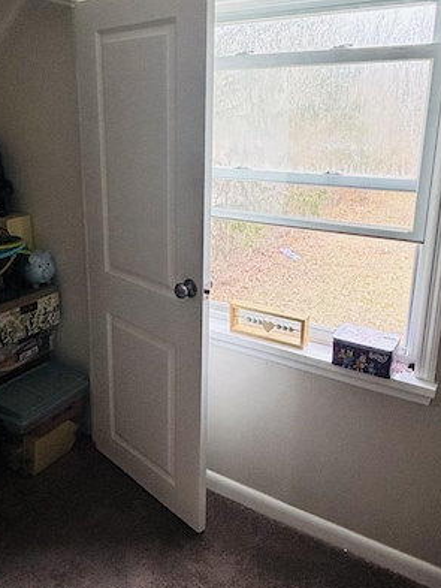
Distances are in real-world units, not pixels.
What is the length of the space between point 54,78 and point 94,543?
185 cm

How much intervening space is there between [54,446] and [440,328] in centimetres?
170

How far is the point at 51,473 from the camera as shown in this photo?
2231 mm

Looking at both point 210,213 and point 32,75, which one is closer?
point 210,213

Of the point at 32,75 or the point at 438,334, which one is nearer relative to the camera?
the point at 438,334

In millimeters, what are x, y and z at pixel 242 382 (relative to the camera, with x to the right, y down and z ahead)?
(78, 326, 1946)

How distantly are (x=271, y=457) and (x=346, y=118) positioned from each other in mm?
1273

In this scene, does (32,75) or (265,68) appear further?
(32,75)

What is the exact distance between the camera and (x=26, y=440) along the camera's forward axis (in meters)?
2.17

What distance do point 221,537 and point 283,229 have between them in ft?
3.84

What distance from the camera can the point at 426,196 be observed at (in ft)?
4.93

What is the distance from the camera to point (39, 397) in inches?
86.7

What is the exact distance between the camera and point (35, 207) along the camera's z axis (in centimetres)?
230

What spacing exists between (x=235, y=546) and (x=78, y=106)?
1.78 meters

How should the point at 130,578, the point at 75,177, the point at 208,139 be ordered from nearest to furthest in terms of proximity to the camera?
the point at 208,139
the point at 130,578
the point at 75,177

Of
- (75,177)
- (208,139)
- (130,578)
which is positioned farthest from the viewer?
(75,177)

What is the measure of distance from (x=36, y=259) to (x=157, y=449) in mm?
1004

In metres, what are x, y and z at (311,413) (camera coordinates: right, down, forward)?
(0.32, 0.41, 1.83)

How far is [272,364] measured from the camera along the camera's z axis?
6.07 ft

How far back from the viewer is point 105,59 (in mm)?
1705

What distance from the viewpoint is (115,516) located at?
2.01m

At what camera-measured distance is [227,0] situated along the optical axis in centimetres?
159

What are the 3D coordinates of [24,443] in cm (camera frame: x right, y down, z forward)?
(-86, 64, 217)
